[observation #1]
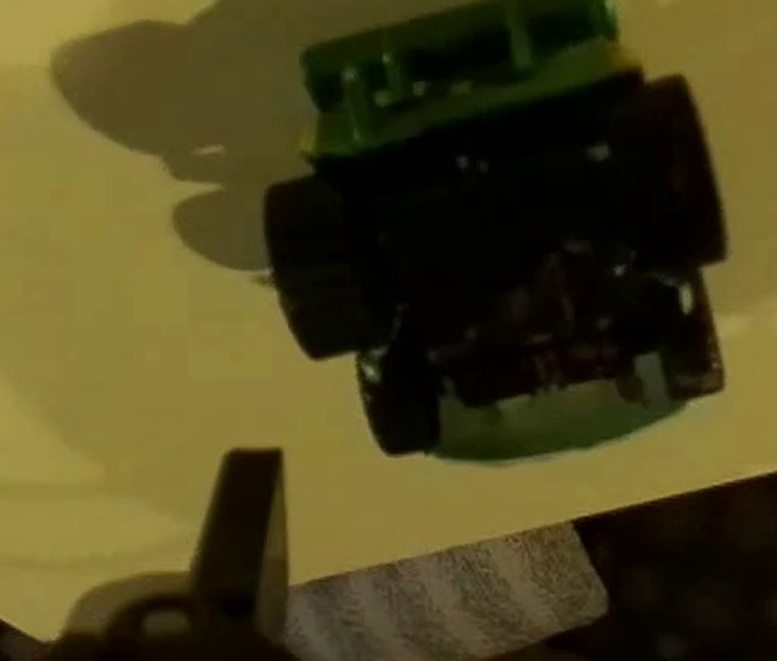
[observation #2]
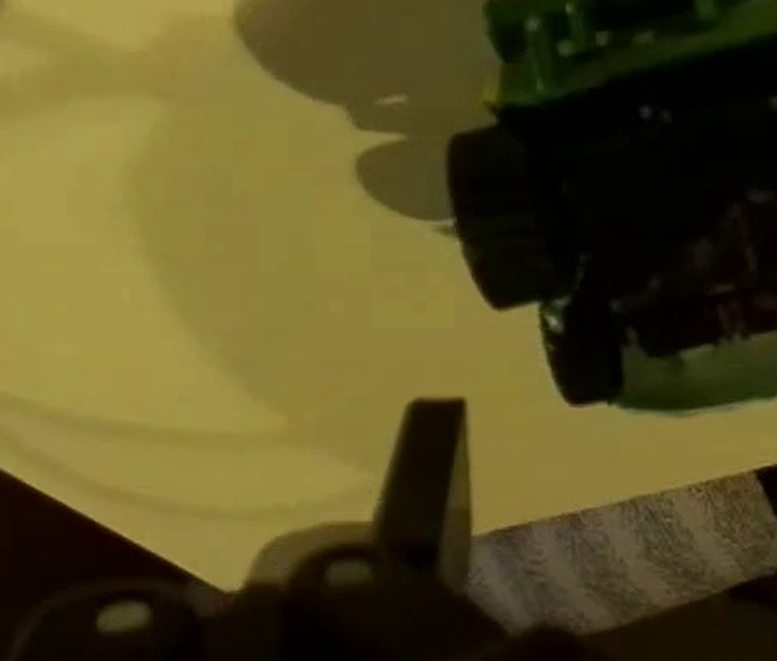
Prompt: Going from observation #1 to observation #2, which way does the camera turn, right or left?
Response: left

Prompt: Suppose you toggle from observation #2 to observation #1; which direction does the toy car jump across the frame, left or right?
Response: left

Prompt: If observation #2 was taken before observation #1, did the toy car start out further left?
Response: no

